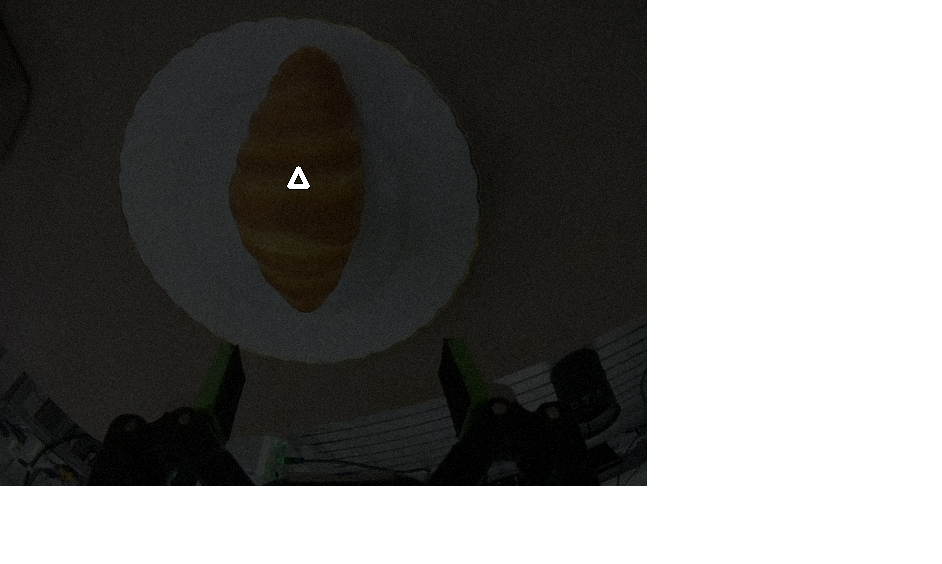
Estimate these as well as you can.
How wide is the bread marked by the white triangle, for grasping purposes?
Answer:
roughly 6.3 centimeters
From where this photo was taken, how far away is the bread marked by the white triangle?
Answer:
About 15.7 centimeters.
